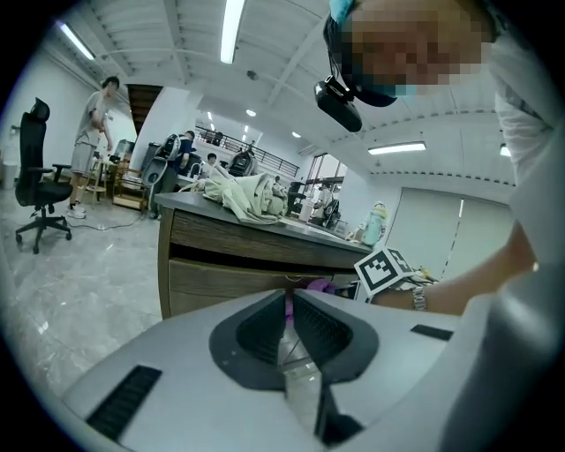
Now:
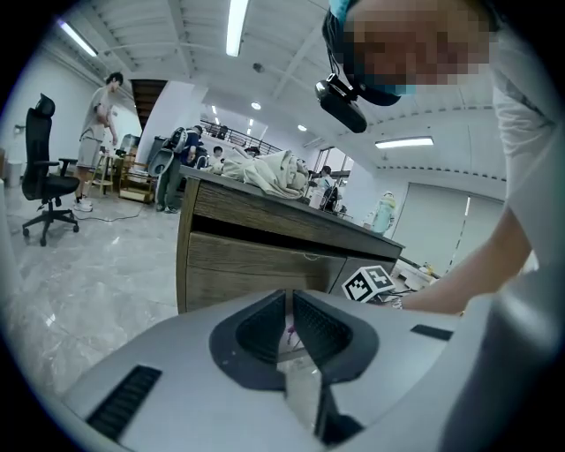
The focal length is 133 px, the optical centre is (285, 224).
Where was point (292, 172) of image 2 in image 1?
[267, 198]
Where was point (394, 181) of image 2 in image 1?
[387, 186]
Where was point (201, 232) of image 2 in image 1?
[180, 259]
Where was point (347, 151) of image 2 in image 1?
[340, 157]
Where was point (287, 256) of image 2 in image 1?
[268, 279]
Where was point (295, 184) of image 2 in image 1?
[271, 209]
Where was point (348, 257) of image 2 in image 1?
[334, 274]
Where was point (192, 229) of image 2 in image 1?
[171, 256]
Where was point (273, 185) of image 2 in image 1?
[247, 213]
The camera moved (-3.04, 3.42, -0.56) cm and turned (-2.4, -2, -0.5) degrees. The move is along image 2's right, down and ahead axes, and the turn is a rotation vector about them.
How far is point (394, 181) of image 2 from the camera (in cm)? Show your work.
Same point in image 1: (387, 186)
Lens distortion: too large to triangulate
Estimated depth ≈ 332.2 cm
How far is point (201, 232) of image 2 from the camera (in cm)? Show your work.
Same point in image 1: (180, 259)
Lens distortion: too large to triangulate
Estimated depth ≈ 19.7 cm
